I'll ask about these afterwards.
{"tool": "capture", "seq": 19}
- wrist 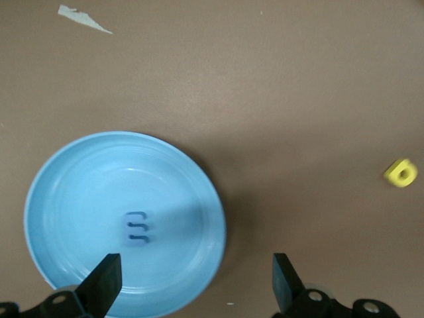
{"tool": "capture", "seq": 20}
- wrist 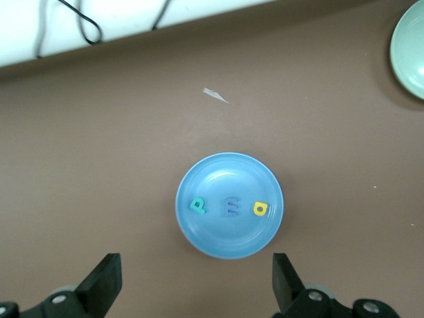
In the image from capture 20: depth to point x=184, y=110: 0.49 m
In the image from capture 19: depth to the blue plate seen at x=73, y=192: 0.26 m
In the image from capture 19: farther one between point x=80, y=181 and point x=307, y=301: point x=80, y=181
